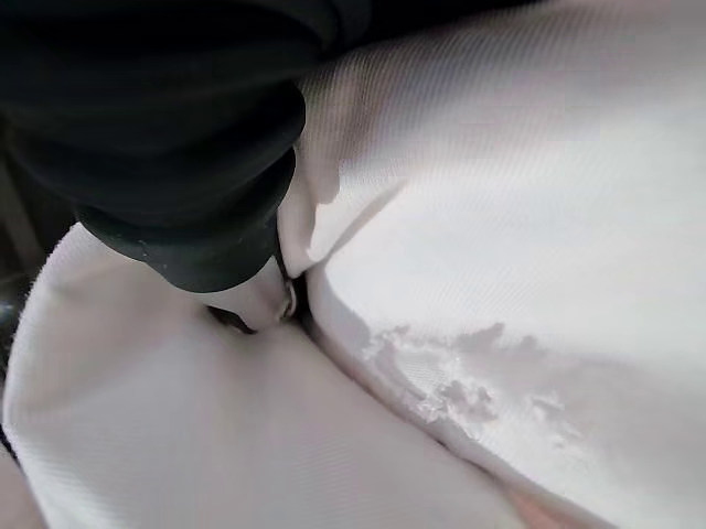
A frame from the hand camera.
From this vantage point, how far off is pixel (370, 160)? Answer in a sentence.
Answer: It's 6.5 cm away.
Distance between pixel (139, 400) and pixel (419, 216) please
Answer in a sentence.
Answer: The distance is about 7.8 cm.
What's the distance to pixel (687, 476) from the camera position? Answer in a sentence.
Answer: It's roughly 7.9 cm from the lens.
Judging from the image, how far is pixel (370, 241) from pixel (687, 476)? Tell me briefly.
Answer: roughly 9.1 cm
